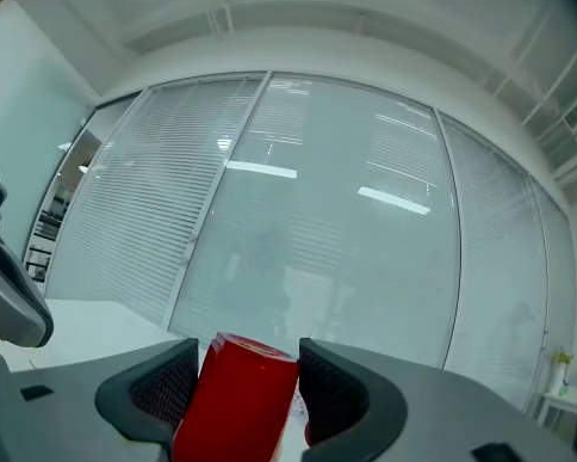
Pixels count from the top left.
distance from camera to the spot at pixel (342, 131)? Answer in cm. About 82.8 cm.
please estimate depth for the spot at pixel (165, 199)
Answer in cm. About 69.2 cm.
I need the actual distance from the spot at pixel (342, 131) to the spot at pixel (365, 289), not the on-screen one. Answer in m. About 0.707 m.
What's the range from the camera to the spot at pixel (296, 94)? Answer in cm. About 93.1 cm.
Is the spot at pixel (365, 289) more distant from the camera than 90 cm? No.
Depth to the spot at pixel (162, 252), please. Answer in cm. About 60.9 cm.
